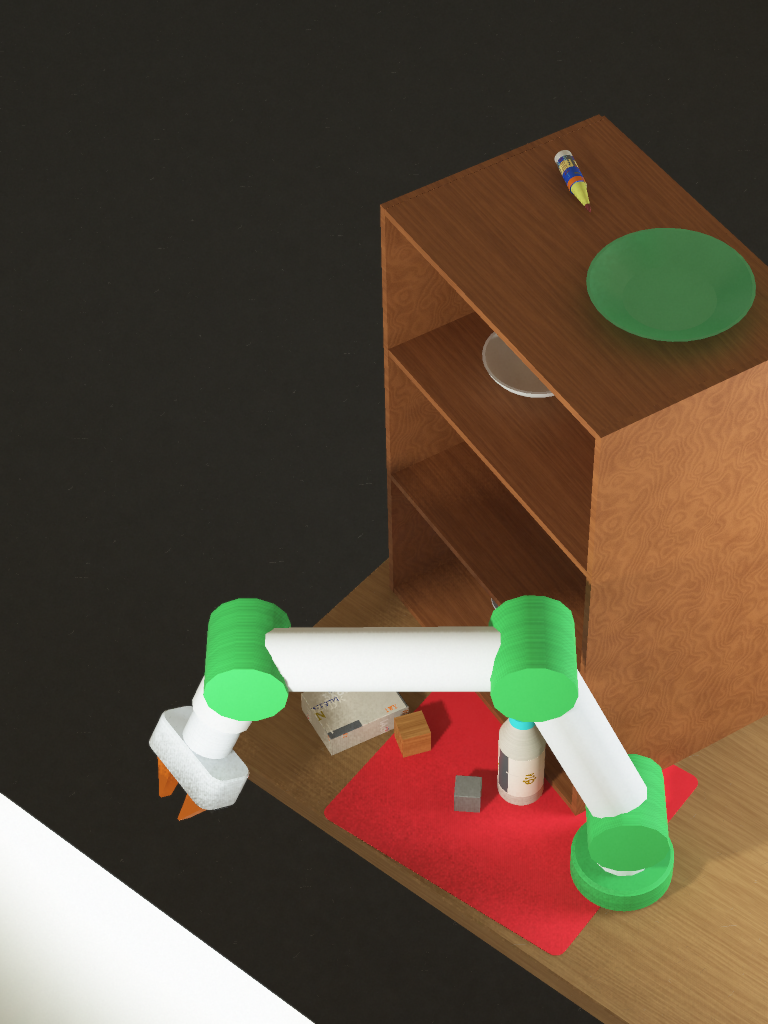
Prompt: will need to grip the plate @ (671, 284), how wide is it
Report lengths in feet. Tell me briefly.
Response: 0.5 ft or so.

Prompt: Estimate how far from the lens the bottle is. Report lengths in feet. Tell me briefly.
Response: About 8.5 ft from the camera.

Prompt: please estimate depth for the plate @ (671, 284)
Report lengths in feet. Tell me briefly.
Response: Maybe 7.7 ft.

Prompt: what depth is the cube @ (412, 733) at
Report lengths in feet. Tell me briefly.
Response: 8.8 ft or so.

